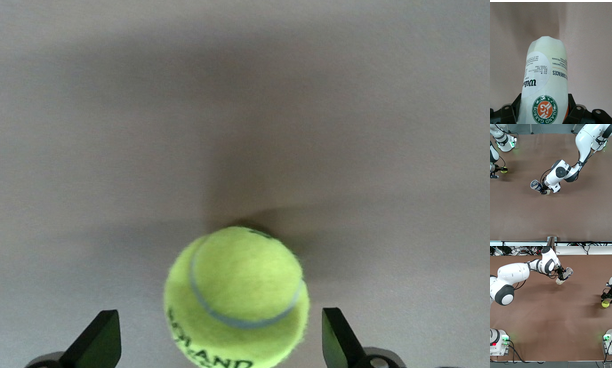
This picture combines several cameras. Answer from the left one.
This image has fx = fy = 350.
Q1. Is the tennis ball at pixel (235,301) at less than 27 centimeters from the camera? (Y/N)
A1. Y

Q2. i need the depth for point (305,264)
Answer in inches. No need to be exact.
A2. Point (305,264) sits about 7 inches away.

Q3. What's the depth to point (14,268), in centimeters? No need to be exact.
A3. 21 centimeters or so.

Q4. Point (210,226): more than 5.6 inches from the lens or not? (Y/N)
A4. Y

